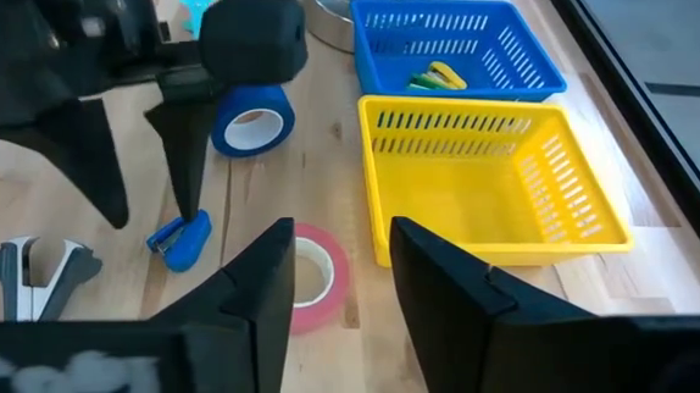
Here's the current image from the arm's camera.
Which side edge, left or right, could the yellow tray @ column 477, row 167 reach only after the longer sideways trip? left
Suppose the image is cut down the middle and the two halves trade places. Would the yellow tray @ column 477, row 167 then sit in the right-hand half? no
